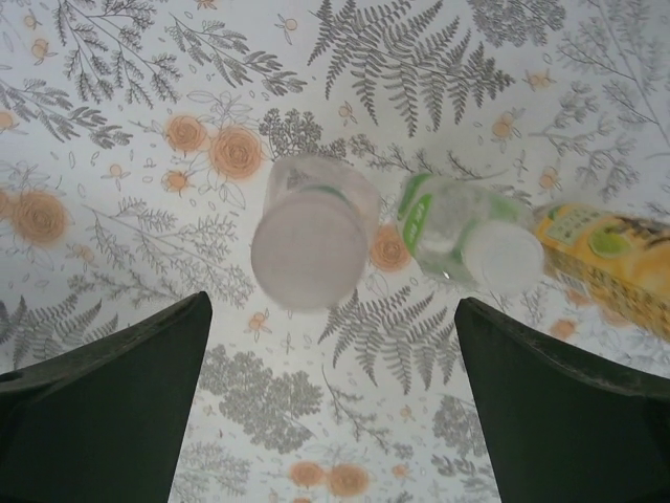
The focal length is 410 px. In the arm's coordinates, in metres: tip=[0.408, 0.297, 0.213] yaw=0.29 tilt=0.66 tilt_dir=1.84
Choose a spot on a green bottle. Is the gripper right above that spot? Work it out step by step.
Green bottle: at (440, 223)
Going straight down, the gripper lands at: (332, 302)
Offset right in the image ~ 0.059 m
Offset up in the image ~ 0.017 m
Image right, in the arm's axes = (cos(yaw), sin(yaw)) = (cos(0.29), sin(0.29)) = (0.958, 0.286)
Image up, in the arm's axes = (-sin(yaw), cos(yaw)) = (-0.286, 0.958)
Move = offset right * image right + offset up * image up = 0.059 * (0.958, 0.286) + 0.017 * (-0.286, 0.958) = (0.052, 0.033) m
New position = tip + move = (0.408, 0.297) + (0.052, 0.033) = (0.460, 0.330) m
Length of the move = sqrt(0.052**2 + 0.033**2) = 0.062 m
Lined up (within 0.02 m)? 0.062 >= 0.02, so no
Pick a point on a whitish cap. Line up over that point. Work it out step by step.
Whitish cap: at (309, 249)
Going straight down, the gripper lands at: (332, 302)
Offset right in the image ~ -0.008 m
Offset up in the image ~ 0.022 m
Image right, in the arm's axes = (cos(yaw), sin(yaw)) = (cos(0.29), sin(0.29)) = (0.958, 0.286)
Image up, in the arm's axes = (-sin(yaw), cos(yaw)) = (-0.286, 0.958)
Move = offset right * image right + offset up * image up = -0.008 * (0.958, 0.286) + 0.022 * (-0.286, 0.958) = (-0.014, 0.019) m
New position = tip + move = (0.408, 0.297) + (-0.014, 0.019) = (0.394, 0.316) m
Length of the move = sqrt((-0.014)**2 + 0.019**2) = 0.024 m
Already lined up (within 0.02 m)? 0.024 >= 0.02, so no
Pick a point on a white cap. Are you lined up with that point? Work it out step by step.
White cap: at (505, 258)
Going straight down, the gripper lands at: (332, 302)
Offset right in the image ~ 0.079 m
Offset up in the image ~ 0.008 m
Image right, in the arm's axes = (cos(yaw), sin(yaw)) = (cos(0.29), sin(0.29)) = (0.958, 0.286)
Image up, in the arm's axes = (-sin(yaw), cos(yaw)) = (-0.286, 0.958)
Move = offset right * image right + offset up * image up = 0.079 * (0.958, 0.286) + 0.008 * (-0.286, 0.958) = (0.073, 0.030) m
New position = tip + move = (0.408, 0.297) + (0.073, 0.030) = (0.481, 0.327) m
Length of the move = sqrt(0.073**2 + 0.030**2) = 0.079 m
Lined up (within 0.02 m)? 0.079 >= 0.02, so no
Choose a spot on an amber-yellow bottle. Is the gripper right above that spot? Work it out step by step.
Amber-yellow bottle: at (607, 252)
Going straight down, the gripper lands at: (332, 302)
Offset right in the image ~ 0.164 m
Offset up in the image ~ -0.002 m
Image right, in the arm's axes = (cos(yaw), sin(yaw)) = (cos(0.29), sin(0.29)) = (0.958, 0.286)
Image up, in the arm's axes = (-sin(yaw), cos(yaw)) = (-0.286, 0.958)
Move = offset right * image right + offset up * image up = 0.164 * (0.958, 0.286) + (-0.002) * (-0.286, 0.958) = (0.158, 0.045) m
New position = tip + move = (0.408, 0.297) + (0.158, 0.045) = (0.566, 0.342) m
Length of the move = sqrt(0.158**2 + 0.045**2) = 0.164 m
Lined up (within 0.02 m)? 0.164 >= 0.02, so no
